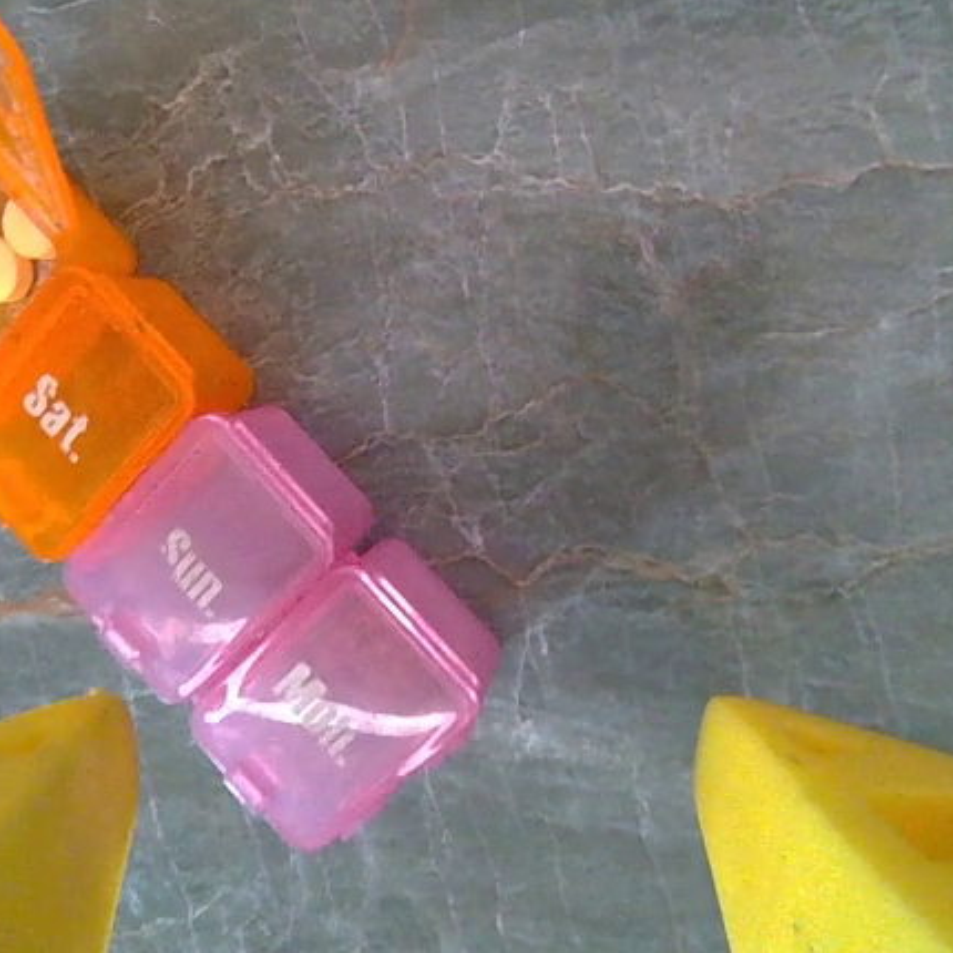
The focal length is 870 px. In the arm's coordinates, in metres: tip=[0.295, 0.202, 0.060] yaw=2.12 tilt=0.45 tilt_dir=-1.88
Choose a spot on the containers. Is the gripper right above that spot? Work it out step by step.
Containers: at (218, 541)
Spot straight below the gripper: (478, 646)
Offset right in the picture ≈ -0.036 m
Offset up in the picture ≈ 0.014 m
Picture right, in the arm's axes = (cos(yaw), sin(yaw)) = (cos(2.12), sin(2.12)) = (-0.522, 0.853)
Picture up, in the arm's axes = (-sin(yaw), cos(yaw)) = (-0.853, -0.522)
Move = offset right × picture right + offset up × picture up = -0.036 × (-0.522, 0.853) + 0.014 × (-0.853, -0.522) = (0.007, -0.038) m
New position = tip + move = (0.295, 0.202) + (0.007, -0.038) = (0.302, 0.164) m
Distance to move = √(0.007² + (-0.038)²) = 0.039 m
Lined up (within 0.02 m)? 0.039 ≥ 0.02, so no
